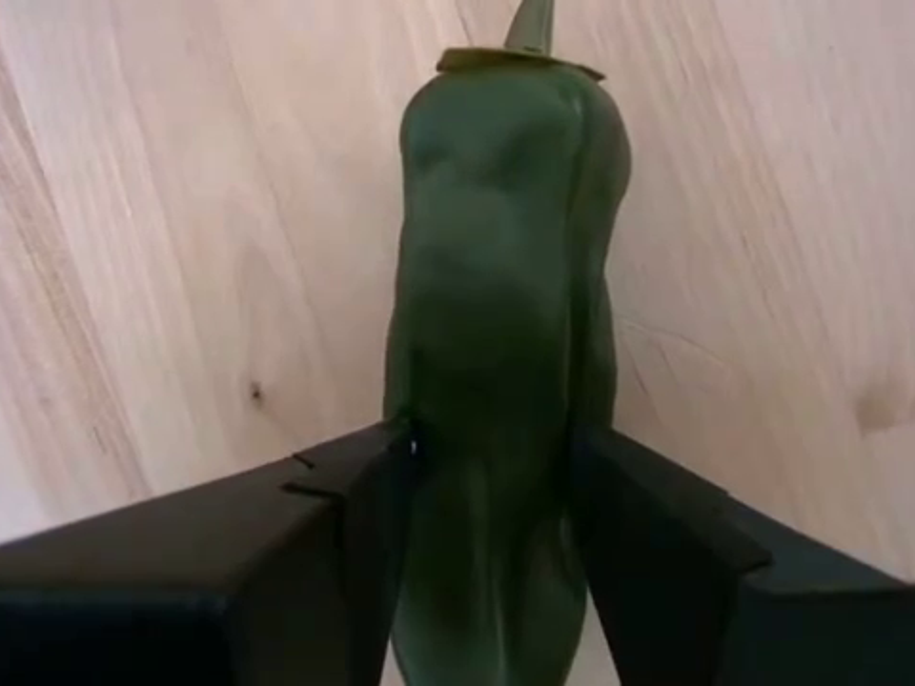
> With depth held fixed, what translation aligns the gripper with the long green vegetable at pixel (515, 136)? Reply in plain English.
Getting the TCP in line with the long green vegetable takes 0.1cm to the right and 5.2cm up.
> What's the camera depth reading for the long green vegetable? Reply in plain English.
The scene depth at the long green vegetable is 9.3cm.
